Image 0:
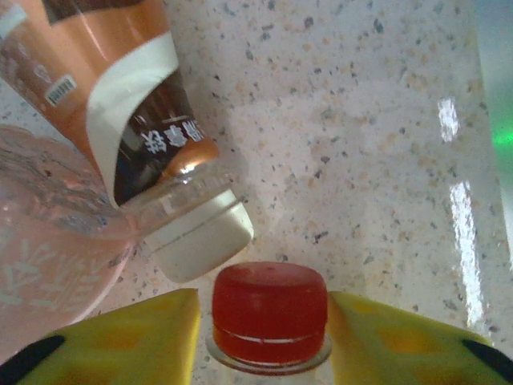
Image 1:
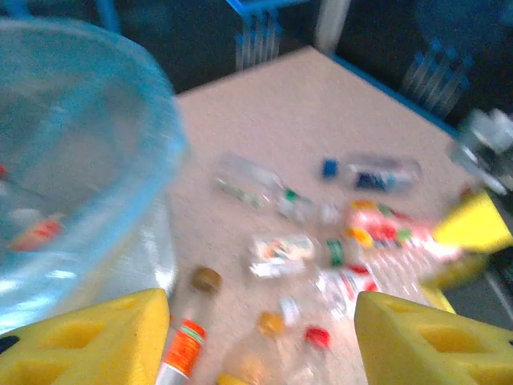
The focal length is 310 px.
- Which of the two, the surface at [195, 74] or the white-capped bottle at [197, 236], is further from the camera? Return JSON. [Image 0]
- {"result": "surface at [195, 74]"}
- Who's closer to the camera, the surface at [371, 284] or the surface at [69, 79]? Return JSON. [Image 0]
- {"result": "surface at [69, 79]"}
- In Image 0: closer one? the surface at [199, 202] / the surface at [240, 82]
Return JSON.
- {"result": "surface at [199, 202]"}
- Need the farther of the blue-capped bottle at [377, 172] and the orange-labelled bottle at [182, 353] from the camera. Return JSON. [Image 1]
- {"result": "blue-capped bottle"}
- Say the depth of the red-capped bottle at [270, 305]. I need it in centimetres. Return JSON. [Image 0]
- {"result_cm": 7.3}
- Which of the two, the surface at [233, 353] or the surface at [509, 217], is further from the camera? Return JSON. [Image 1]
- {"result": "surface at [233, 353]"}
